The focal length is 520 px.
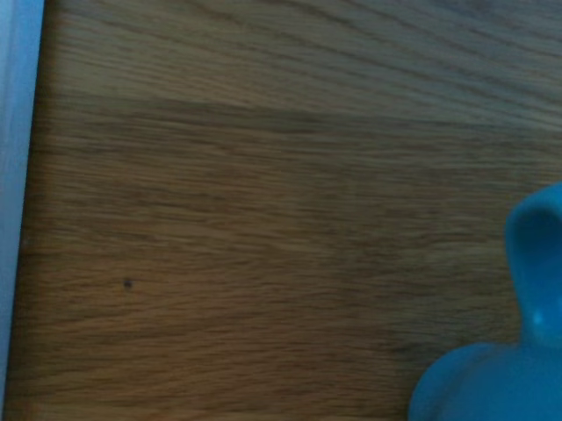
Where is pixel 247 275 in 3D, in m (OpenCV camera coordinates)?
(-0.014, 0.021, 0.177)

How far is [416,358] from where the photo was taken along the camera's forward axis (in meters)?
0.18

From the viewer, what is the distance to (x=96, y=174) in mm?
176

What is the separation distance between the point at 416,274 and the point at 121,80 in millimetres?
120

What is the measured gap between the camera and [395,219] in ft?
0.60

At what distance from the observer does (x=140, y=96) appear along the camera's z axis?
0.18 meters

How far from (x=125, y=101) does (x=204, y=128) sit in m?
0.03

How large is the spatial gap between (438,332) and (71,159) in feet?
0.45

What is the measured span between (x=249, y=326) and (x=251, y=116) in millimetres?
72

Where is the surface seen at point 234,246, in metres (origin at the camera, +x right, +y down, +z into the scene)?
(-0.018, 0.011, 0.178)

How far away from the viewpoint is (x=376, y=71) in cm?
18.5

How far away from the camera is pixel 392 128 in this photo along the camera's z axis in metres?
0.18

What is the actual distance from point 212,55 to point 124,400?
0.387 feet

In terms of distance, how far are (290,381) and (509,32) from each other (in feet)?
0.47

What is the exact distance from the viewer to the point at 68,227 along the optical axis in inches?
6.84

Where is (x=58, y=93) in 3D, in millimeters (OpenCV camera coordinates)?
(-76, -40, 176)

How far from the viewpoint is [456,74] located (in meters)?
0.19

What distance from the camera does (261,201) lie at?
0.588ft
